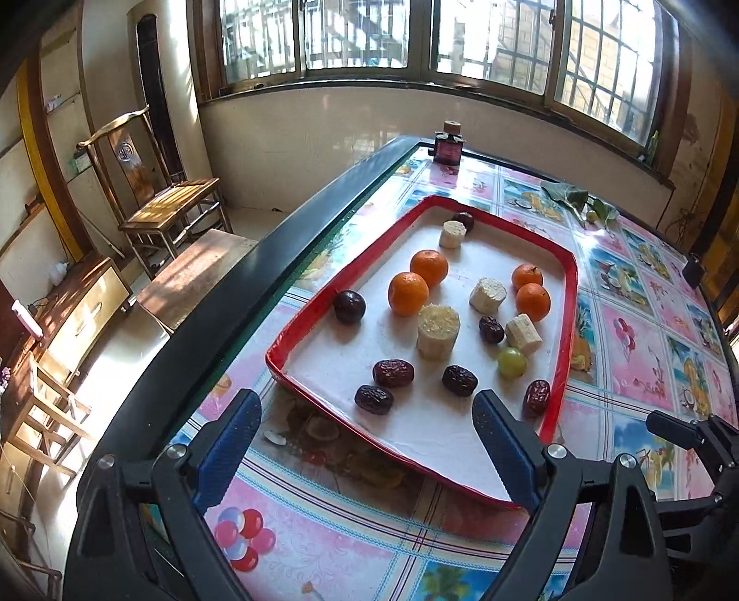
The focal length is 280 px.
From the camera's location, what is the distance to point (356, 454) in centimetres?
16.6

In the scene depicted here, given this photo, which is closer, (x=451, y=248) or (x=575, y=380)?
(x=575, y=380)

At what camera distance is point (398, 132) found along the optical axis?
1.105 metres

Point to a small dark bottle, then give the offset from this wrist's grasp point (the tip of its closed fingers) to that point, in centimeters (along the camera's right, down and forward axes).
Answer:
[448, 145], offset (15.2, -34.5, 32.0)

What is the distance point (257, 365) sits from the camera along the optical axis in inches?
8.22

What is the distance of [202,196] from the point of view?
1.006m

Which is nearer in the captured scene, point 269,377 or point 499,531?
point 499,531

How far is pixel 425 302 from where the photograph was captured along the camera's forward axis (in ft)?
0.741

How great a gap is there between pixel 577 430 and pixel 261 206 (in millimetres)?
1925

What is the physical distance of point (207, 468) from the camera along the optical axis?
0.202 ft

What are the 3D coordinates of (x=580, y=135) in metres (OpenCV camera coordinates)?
(0.890, -0.736, 0.756)

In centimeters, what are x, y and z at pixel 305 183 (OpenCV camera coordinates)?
(-34.9, -73.2, 147.7)

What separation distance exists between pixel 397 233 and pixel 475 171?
31.0 cm

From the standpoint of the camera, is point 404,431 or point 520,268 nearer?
point 404,431

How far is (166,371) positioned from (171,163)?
5.060 feet

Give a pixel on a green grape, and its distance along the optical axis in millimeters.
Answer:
(511, 363), 187 millimeters

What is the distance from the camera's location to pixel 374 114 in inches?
41.93

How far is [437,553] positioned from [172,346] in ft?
0.855

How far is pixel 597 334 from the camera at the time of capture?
0.224 m
